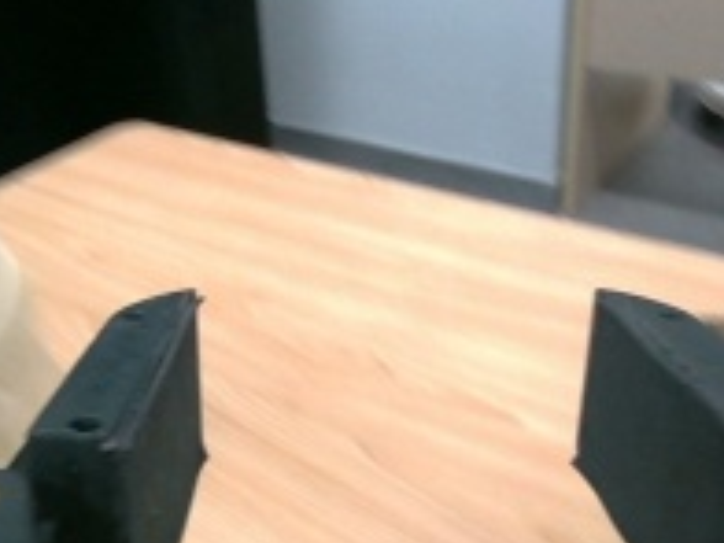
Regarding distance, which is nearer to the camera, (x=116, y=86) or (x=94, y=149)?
(x=94, y=149)

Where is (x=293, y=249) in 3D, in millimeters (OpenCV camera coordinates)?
(-45, -14, 527)

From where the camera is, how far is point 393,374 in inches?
16.11

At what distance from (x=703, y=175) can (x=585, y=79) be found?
41.5cm

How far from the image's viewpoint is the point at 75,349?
45.1cm

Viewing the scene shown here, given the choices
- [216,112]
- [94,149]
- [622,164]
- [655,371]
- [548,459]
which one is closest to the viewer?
[655,371]

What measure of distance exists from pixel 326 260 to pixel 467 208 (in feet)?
0.357

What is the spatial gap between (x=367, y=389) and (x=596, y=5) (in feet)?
4.234

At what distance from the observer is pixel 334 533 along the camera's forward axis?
0.327m

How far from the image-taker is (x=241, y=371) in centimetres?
42.3

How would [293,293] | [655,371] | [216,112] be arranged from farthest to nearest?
[216,112]
[293,293]
[655,371]

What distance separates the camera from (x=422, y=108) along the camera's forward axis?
5.924ft

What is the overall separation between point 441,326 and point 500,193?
137.9cm

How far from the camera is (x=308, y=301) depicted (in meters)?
0.472

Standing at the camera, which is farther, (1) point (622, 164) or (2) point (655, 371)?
(1) point (622, 164)

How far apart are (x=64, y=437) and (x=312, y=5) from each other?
1.875 meters

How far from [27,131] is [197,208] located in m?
1.209

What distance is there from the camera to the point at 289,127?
2.074 m

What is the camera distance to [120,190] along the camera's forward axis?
24.76 inches

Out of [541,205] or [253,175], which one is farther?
[541,205]

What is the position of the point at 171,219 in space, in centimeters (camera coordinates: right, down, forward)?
(-13.8, -3.7, 57.7)

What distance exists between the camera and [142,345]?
0.088 m

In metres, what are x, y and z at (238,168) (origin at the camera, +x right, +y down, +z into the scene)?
(-0.100, -0.083, 0.646)
